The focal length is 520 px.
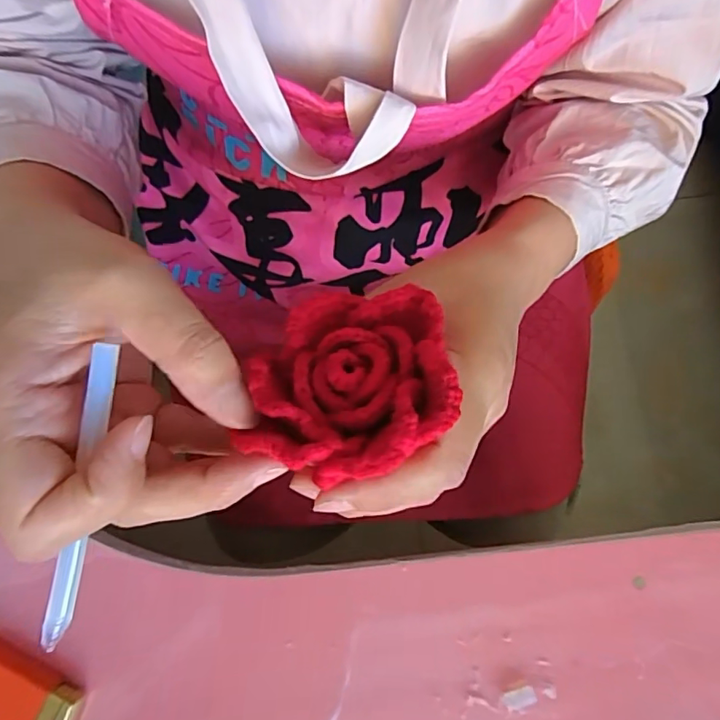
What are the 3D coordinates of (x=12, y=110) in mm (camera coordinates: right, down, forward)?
(-162, -117, 248)

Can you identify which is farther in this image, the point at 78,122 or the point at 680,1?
the point at 78,122

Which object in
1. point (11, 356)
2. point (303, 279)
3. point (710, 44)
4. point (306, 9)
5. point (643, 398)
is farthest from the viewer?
point (643, 398)

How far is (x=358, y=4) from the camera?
0.650 ft

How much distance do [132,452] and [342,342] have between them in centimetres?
7.7

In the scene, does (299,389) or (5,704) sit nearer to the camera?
(299,389)

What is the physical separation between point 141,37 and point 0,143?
0.08m

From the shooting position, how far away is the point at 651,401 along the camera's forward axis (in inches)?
40.50

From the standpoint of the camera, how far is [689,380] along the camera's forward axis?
3.187ft

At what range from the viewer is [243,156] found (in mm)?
348

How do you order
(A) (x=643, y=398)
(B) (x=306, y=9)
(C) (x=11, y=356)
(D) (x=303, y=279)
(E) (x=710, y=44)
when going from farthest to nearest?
(A) (x=643, y=398), (D) (x=303, y=279), (E) (x=710, y=44), (B) (x=306, y=9), (C) (x=11, y=356)

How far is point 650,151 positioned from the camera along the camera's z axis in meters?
0.27

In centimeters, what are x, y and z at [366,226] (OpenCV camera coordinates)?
(0.5, -9.8, 37.4)

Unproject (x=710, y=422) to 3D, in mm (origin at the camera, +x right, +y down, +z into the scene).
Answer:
(647, 114, 928)

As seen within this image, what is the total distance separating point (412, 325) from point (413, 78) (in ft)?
0.33

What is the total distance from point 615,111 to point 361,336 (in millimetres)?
215

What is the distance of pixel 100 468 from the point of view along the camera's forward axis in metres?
0.15

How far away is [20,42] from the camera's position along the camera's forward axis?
266mm

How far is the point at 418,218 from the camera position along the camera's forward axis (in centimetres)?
37.3

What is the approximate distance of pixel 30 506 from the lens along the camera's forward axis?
144mm

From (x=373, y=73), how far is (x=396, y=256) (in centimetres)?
17.7

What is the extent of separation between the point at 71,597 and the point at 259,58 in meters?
0.19

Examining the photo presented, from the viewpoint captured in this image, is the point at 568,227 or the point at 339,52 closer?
the point at 339,52
